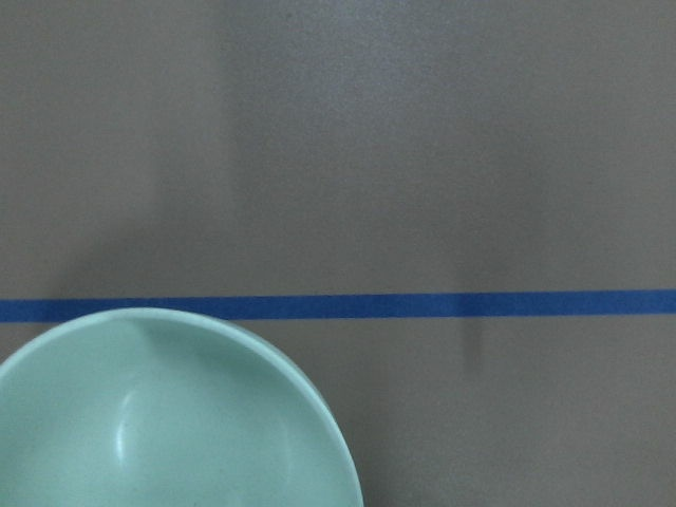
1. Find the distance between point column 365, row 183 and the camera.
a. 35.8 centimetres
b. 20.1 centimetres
b
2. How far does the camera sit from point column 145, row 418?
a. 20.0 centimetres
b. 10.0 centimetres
a
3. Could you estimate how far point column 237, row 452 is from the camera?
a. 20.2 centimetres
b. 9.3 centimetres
a
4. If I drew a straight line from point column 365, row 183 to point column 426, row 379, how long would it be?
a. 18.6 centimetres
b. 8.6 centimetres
b
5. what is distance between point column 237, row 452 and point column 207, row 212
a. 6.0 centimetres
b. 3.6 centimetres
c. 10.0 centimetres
c
